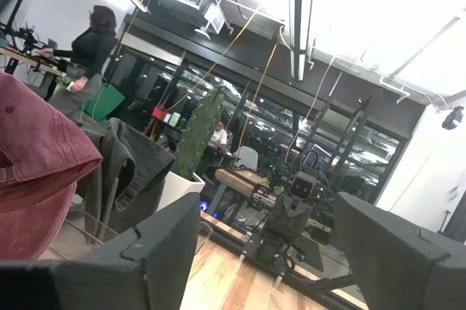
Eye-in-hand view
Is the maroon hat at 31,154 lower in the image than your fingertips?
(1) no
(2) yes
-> (1) no
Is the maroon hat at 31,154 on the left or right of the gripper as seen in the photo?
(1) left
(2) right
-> (1) left
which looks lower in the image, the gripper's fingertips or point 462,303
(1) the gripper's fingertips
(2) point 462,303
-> (2) point 462,303
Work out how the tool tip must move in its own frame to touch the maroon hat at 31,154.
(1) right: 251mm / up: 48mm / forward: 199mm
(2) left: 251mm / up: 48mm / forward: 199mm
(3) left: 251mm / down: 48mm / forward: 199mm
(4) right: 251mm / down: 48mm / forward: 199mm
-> (3) left: 251mm / down: 48mm / forward: 199mm
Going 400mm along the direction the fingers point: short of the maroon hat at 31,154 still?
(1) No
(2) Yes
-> (1) No
